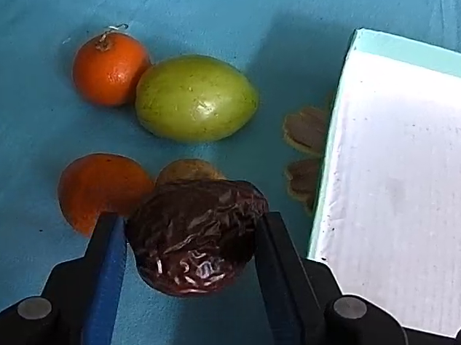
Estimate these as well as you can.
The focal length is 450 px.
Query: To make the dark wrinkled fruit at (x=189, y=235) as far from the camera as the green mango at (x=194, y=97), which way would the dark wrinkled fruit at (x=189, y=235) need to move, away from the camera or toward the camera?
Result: away from the camera
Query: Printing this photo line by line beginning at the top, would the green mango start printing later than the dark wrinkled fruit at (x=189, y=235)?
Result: no
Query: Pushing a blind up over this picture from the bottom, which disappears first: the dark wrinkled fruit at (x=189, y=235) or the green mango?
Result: the dark wrinkled fruit
